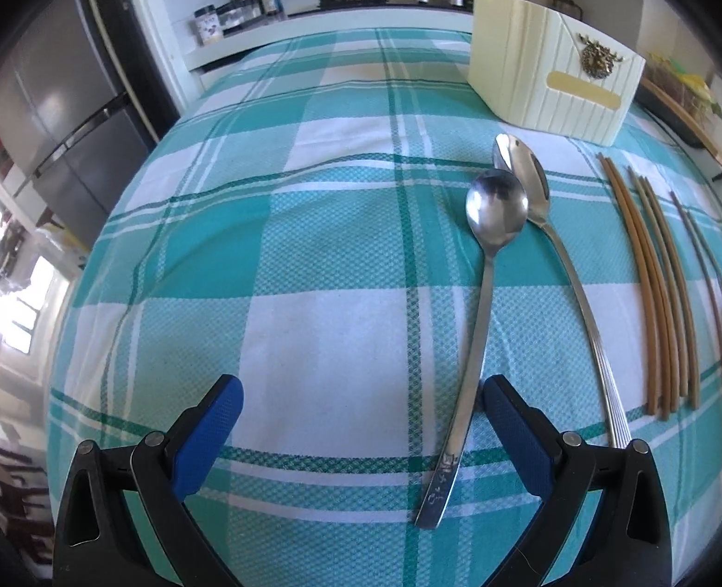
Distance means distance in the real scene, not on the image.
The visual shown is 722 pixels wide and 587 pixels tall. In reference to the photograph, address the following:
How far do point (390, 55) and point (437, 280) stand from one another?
38.0cm

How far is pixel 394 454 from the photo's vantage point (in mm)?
99

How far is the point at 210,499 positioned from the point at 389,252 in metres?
0.148

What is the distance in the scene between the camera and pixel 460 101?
22.0 cm

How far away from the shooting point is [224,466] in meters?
0.098

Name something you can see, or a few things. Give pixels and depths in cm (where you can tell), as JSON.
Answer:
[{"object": "fridge", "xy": [62, 119]}, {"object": "shorter spoon", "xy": [479, 314], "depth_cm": 12.3}, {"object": "cream ribbed utensil holder", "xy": [548, 67]}, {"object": "longer ribbed-handled spoon", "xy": [586, 311], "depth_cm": 11.6}]

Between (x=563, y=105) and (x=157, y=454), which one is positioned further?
(x=563, y=105)

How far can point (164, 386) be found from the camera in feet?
0.383

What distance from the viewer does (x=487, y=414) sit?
3.91 inches

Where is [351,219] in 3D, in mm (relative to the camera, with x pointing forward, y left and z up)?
(154, 5, 41)

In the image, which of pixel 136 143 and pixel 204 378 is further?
pixel 136 143

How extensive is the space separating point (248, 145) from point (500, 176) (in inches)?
7.64

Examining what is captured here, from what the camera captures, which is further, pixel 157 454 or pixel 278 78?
pixel 278 78

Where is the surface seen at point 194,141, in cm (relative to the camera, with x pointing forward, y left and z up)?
(22.8, 17.1, 15.7)

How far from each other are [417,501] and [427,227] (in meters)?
0.131

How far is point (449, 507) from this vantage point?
0.280 ft

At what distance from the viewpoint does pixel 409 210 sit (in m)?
0.154

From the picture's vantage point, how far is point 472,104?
217 millimetres
